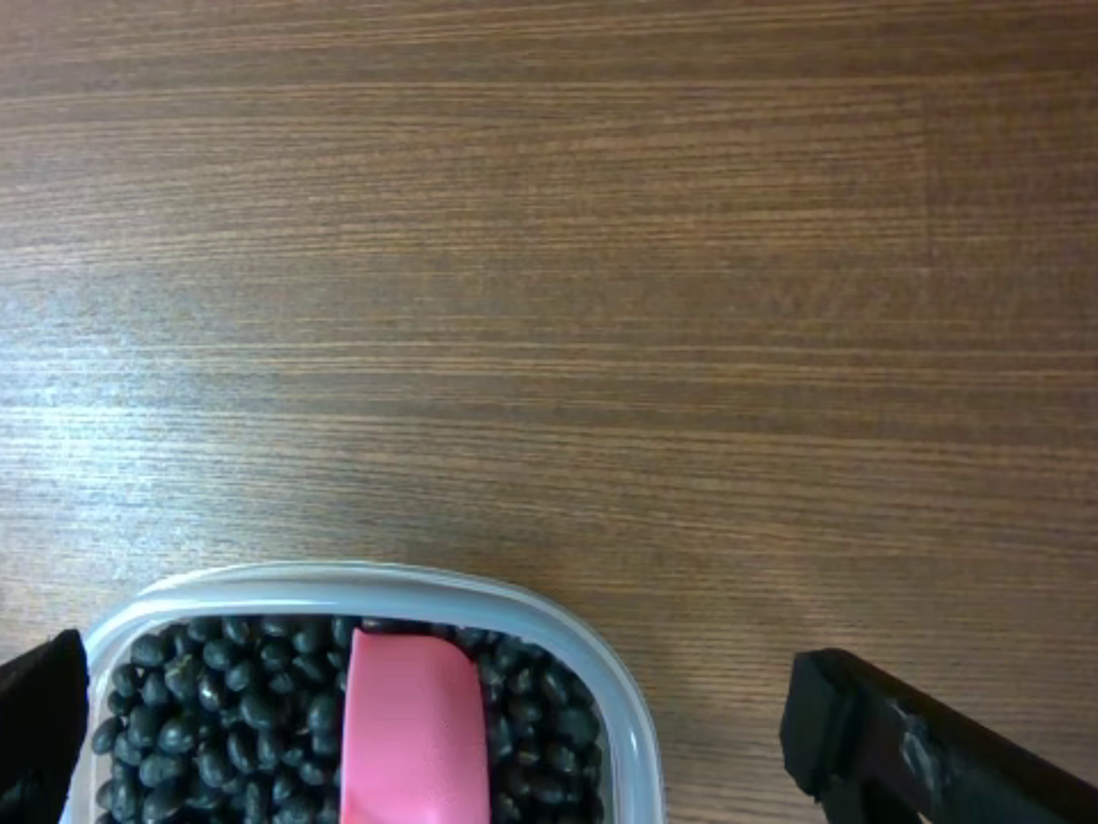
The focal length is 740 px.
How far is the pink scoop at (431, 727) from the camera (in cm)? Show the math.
Actual span ≈ 3.7 cm
Edge pixels: (344, 727), (483, 727)
Span in pixels = 483 − 344 = 139 px
Depth = focal length × actual span / span in pixels = 740 × 3.7 / 139 = 19.7 cm
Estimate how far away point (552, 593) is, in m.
0.247
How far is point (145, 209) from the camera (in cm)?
29.6
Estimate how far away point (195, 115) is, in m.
0.295
